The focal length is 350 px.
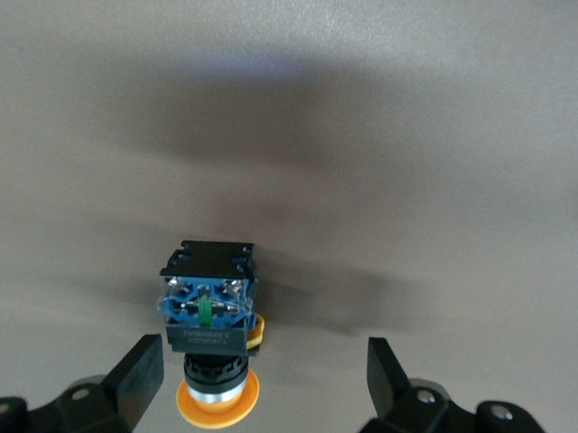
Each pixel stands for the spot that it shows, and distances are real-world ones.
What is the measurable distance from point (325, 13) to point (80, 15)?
0.085 metres

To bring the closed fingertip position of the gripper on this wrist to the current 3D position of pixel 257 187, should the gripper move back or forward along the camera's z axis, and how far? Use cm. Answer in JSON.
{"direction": "back", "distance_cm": 1.8}

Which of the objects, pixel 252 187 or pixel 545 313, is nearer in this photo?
pixel 252 187

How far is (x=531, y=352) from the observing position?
0.181m

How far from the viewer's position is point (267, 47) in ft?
0.407

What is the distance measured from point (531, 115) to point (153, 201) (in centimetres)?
15.5

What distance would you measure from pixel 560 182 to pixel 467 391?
0.124m

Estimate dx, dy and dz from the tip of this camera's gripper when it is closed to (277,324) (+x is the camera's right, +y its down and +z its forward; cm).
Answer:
(0.4, -0.6, 1.2)

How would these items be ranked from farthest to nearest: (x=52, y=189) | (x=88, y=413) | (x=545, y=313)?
(x=545, y=313), (x=52, y=189), (x=88, y=413)

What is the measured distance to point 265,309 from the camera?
172 mm

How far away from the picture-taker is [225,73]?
12.8cm

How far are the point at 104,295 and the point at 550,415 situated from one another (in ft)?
0.836

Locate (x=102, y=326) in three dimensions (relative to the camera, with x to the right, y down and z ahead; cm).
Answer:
(-9.7, 5.5, 17.8)

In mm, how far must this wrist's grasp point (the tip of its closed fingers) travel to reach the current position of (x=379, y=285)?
59

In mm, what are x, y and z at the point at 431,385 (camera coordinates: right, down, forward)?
(75, 90, 185)

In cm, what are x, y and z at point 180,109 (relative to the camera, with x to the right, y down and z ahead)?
(-4.3, -4.2, 13.3)

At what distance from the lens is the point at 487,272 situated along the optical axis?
161 mm

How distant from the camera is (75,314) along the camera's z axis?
174 mm

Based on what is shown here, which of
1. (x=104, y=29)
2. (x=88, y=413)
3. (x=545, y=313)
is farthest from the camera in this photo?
(x=545, y=313)

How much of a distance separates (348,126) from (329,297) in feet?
0.265

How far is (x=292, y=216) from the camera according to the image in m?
0.151

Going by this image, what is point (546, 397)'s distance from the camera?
195mm

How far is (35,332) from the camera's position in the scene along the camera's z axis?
180 millimetres

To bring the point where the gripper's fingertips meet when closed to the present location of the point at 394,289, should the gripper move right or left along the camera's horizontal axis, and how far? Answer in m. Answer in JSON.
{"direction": "right", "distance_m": 0.060}

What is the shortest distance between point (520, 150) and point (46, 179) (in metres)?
0.195

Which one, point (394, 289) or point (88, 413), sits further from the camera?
point (394, 289)

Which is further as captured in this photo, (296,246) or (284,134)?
(296,246)
